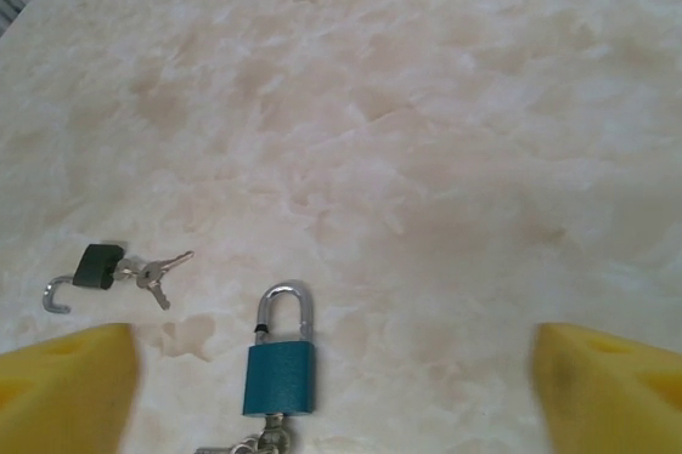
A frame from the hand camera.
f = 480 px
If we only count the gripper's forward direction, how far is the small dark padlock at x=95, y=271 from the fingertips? 202 mm
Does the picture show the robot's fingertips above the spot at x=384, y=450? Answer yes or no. yes
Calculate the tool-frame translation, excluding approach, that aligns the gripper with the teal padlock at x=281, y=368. left: 26 mm, down: 128 mm
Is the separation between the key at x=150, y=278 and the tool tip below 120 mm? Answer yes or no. no
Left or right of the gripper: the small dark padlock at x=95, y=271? left
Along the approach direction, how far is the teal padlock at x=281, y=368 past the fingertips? 108 mm
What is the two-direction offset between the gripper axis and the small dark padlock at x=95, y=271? left: 167 mm, down: 139 mm
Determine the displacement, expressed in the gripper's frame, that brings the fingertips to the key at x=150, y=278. left: 125 mm, down: 138 mm, forward: 193 mm
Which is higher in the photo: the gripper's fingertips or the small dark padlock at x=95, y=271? the small dark padlock at x=95, y=271
